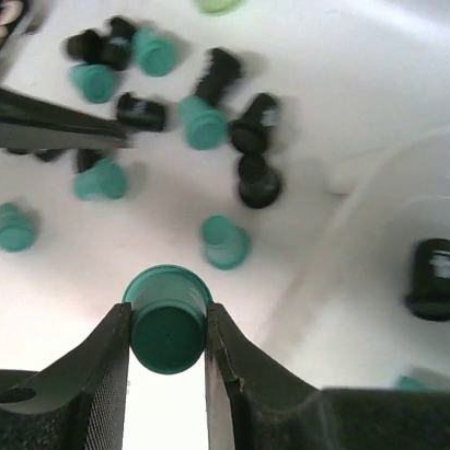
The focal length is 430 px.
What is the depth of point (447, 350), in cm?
25.8
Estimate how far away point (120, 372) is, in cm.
11.6
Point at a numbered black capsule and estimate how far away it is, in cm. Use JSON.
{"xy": [139, 114], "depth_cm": 37.5}
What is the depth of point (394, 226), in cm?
28.8
